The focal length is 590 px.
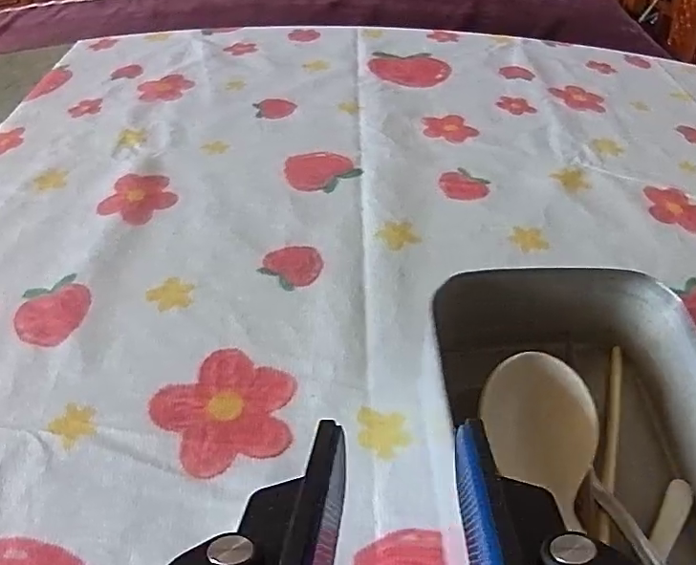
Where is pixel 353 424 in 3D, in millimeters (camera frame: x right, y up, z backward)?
(2, -64, -260)

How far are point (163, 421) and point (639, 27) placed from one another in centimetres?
113.6

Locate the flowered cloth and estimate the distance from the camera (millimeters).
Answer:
(213, 216), 366 millimeters

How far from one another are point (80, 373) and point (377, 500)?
0.16 m

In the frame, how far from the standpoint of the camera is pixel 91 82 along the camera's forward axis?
1.698ft

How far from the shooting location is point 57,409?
0.26 metres

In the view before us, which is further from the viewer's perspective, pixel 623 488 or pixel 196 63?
pixel 196 63

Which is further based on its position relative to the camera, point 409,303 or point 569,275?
point 409,303

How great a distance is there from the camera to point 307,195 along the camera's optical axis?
0.38 meters

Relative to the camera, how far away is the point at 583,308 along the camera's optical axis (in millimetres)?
268

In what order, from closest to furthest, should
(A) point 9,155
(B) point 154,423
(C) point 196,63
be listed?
(B) point 154,423 < (A) point 9,155 < (C) point 196,63

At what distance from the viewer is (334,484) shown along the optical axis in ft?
0.34

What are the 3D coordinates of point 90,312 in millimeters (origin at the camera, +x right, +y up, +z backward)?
(-144, -16, -307)

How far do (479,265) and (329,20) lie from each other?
2.413ft

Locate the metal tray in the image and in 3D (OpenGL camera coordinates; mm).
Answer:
(685, 335), at (153, -24, -236)

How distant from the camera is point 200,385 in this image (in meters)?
0.27

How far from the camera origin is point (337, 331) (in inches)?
11.81

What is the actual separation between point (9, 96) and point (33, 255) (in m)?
0.29

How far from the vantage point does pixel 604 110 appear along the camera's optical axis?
492mm
